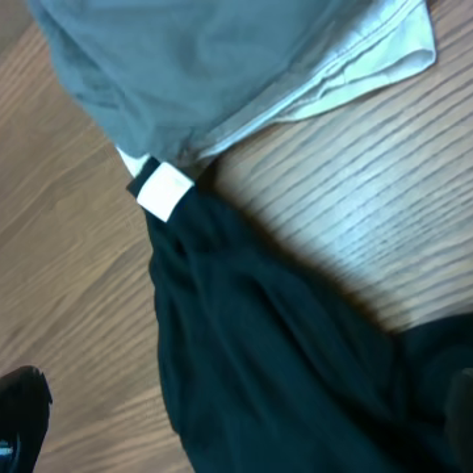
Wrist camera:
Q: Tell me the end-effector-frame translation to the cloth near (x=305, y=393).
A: right 3.9 centimeters / down 14.9 centimeters / forward 14.8 centimeters
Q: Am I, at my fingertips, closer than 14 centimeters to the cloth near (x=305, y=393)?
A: no
